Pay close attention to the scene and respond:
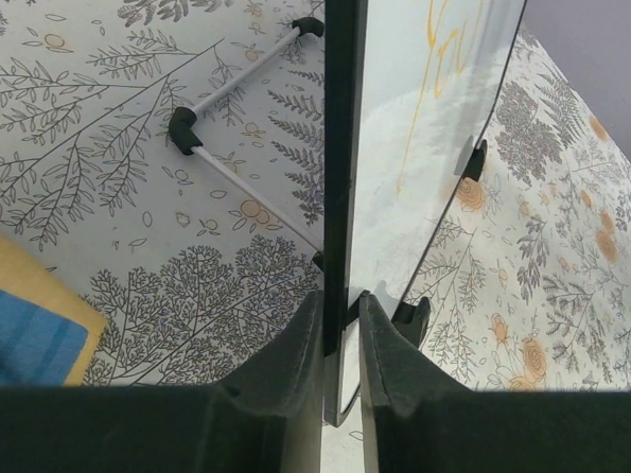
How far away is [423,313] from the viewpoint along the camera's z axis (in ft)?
0.839

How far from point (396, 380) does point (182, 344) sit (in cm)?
13.9

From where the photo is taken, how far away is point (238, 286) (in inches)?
8.64

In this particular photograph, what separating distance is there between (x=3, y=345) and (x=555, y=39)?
28.84 inches

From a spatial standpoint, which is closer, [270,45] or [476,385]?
[476,385]

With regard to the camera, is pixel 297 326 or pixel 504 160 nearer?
pixel 297 326

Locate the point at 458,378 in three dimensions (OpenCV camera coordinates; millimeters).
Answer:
(88, 87, 271)

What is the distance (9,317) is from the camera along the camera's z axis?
0.153m

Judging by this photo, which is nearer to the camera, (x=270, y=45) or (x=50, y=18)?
(x=50, y=18)

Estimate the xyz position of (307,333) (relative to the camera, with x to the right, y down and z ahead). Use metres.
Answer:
(-0.002, 0.022, 0.104)

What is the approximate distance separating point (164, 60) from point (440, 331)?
8.72 inches

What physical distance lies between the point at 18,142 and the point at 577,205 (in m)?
0.478

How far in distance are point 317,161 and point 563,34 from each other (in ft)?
1.811

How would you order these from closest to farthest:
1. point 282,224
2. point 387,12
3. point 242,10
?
point 387,12
point 282,224
point 242,10

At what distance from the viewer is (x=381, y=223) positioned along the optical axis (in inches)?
5.23

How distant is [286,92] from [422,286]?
15.0 cm

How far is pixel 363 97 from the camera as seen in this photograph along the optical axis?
0.085 m

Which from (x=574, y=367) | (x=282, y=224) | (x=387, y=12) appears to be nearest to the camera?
(x=387, y=12)

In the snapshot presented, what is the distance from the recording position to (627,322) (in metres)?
0.416

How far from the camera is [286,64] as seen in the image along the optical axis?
0.303 meters

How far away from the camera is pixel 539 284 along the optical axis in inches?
14.15

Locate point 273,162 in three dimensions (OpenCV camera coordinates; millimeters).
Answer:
(-23, -42, 262)

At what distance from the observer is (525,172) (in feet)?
1.396
